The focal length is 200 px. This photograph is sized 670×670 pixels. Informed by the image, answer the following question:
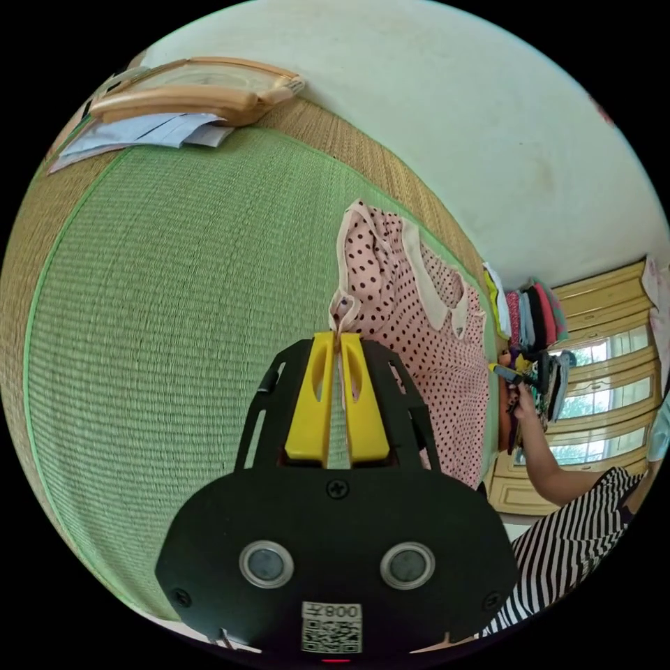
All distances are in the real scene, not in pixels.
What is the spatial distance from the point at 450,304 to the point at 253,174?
41.4 centimetres

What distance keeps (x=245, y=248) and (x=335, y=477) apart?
0.609 ft

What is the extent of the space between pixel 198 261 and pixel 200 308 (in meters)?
0.042

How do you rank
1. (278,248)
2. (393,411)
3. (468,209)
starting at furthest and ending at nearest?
1. (468,209)
2. (278,248)
3. (393,411)

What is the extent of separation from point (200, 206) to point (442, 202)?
74.7cm

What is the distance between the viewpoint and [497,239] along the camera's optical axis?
640mm

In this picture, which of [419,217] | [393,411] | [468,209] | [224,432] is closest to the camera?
[393,411]

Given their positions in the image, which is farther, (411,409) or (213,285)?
(213,285)

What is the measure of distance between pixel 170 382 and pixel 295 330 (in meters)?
0.114

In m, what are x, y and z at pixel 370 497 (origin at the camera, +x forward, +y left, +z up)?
(0.044, -0.009, -0.044)

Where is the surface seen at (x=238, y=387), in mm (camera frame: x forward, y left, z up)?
(140, 79, -37)

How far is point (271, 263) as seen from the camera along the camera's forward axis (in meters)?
0.172

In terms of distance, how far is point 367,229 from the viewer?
0.232m

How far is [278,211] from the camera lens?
0.182 meters

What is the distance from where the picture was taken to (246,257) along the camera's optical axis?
0.516 feet

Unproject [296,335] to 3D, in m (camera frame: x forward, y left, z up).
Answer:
(0.177, 0.040, 0.004)

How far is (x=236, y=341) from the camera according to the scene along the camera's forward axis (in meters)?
0.145

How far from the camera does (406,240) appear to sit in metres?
0.305

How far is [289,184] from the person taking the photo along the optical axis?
0.637 ft

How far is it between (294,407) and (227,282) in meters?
0.127

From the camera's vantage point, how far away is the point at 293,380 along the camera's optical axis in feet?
0.288

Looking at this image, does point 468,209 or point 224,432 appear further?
point 468,209

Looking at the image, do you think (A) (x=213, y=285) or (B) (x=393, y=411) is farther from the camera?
(A) (x=213, y=285)
